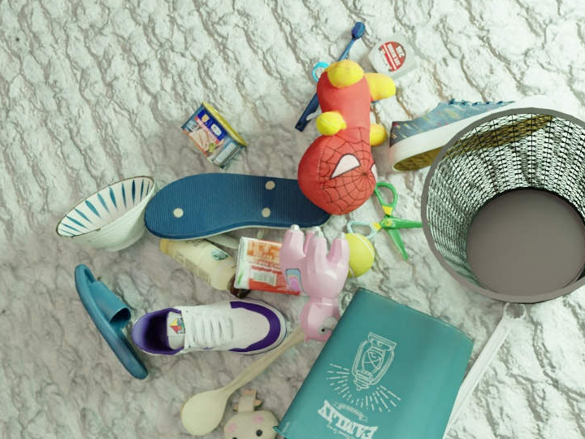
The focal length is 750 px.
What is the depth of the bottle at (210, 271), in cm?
117.6
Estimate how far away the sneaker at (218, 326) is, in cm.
113.7
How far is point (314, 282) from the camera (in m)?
1.02
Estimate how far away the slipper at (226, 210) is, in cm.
116.0
